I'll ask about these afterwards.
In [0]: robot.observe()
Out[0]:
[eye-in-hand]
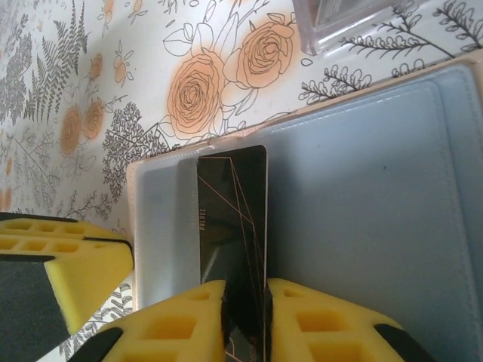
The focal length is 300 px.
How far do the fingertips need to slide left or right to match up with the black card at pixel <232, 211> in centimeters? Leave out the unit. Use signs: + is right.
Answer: -0.5
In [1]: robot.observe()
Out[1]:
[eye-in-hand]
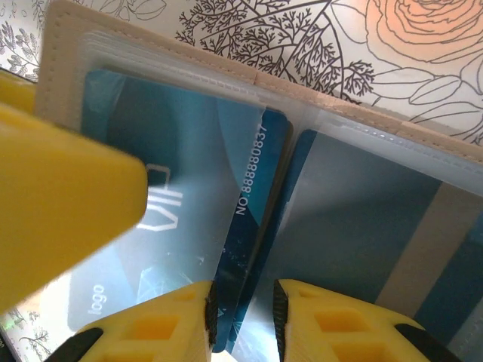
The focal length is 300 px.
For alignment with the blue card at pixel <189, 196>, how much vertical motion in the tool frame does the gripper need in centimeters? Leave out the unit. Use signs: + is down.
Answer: -3.1
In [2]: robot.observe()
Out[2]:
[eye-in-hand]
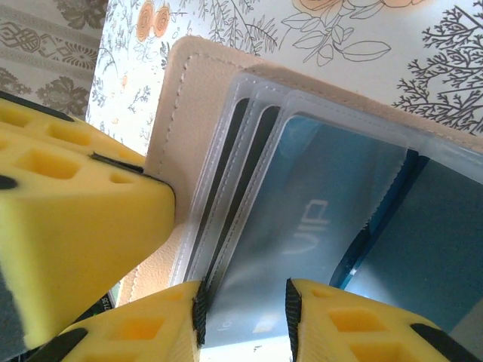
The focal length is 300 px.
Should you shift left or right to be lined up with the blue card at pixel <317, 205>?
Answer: right
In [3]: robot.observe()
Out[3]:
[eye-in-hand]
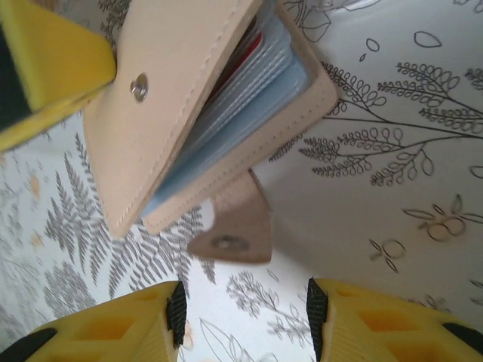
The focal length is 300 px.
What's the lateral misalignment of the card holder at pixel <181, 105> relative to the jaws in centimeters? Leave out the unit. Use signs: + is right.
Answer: -1.7
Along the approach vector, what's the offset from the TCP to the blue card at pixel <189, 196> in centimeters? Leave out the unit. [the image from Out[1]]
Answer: 0.8
